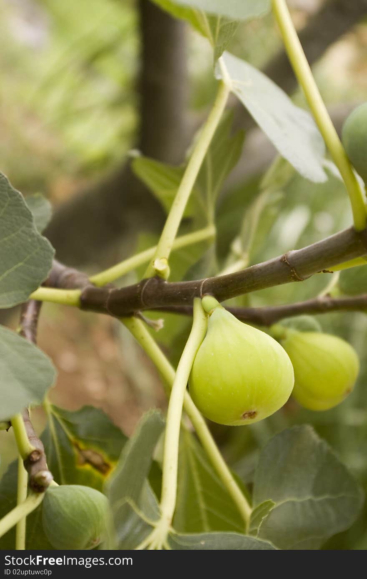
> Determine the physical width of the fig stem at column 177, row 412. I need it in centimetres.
about 0.5 cm
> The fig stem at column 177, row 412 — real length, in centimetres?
about 7.6 cm
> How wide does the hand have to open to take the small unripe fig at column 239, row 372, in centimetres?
about 3.5 cm
